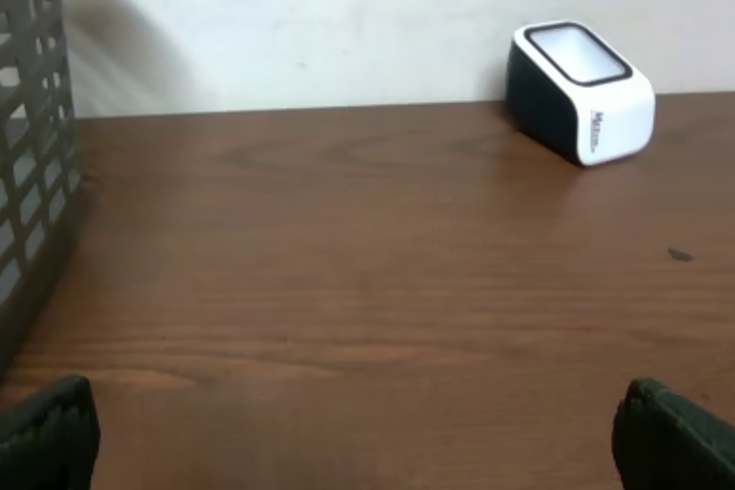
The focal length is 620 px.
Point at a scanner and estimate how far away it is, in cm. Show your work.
Pixel: (582, 92)
Edge pixels: (509, 52), (649, 139)
Size in the image = √((649 − 509)² + (139 − 52)²) = 165 px
Actual size ≈ 14.0 cm
Distance = focal length × actual size / size in the image = 620 × 14.0 / 165 = 52.6 cm
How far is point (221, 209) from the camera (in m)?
0.453
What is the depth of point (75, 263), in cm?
39.8
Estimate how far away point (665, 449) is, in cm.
8.1
